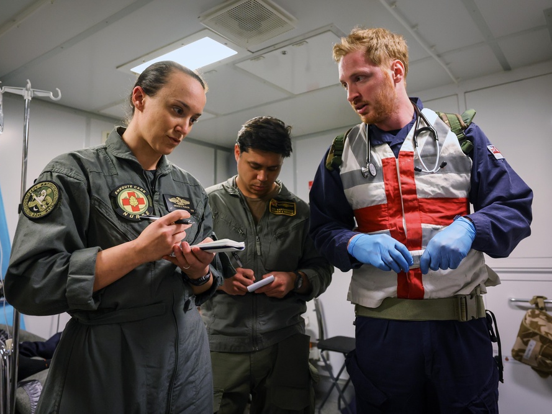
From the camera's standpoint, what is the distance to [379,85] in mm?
1312

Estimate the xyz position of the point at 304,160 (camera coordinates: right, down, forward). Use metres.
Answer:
(0.33, -0.54, 4.45)

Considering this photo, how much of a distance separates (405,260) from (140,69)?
253 cm

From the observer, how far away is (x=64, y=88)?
124 inches

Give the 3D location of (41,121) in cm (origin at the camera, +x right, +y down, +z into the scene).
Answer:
(-208, -76, 334)

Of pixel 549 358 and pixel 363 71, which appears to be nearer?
pixel 363 71

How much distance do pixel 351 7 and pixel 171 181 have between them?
162cm

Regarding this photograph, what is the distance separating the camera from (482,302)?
1224 mm

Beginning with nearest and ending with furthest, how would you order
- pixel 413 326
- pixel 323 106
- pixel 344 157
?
pixel 413 326
pixel 344 157
pixel 323 106

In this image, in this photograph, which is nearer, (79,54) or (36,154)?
(79,54)

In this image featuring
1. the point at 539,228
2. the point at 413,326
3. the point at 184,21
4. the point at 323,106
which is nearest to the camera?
the point at 413,326

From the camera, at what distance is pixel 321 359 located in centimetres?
411

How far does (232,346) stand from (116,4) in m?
1.89

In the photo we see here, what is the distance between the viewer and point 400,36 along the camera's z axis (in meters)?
1.46

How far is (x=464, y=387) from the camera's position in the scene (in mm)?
1129

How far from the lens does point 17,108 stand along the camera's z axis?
319 centimetres

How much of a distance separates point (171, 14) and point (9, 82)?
175 cm

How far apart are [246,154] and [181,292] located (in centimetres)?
92

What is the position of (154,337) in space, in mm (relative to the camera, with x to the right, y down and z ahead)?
(-321, 345, 1008)

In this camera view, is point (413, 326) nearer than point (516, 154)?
Yes

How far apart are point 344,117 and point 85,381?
3.49 meters

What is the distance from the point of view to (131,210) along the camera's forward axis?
1042 millimetres

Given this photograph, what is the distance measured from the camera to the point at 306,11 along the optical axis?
2.22 metres
